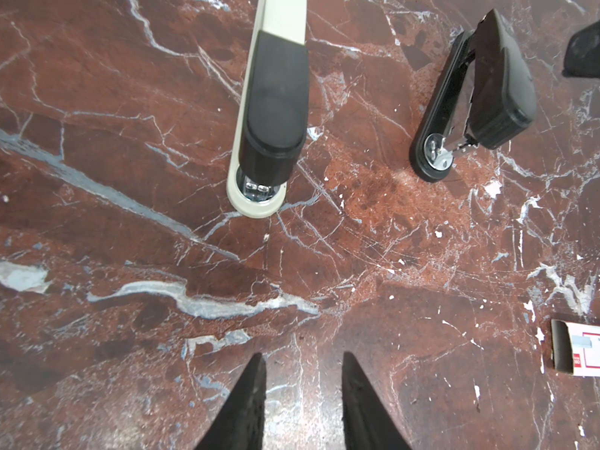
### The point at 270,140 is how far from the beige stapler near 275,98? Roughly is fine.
19 mm

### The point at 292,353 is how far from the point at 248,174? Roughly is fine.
Just about 105 mm.

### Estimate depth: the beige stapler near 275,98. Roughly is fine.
Roughly 106 mm from the viewpoint.

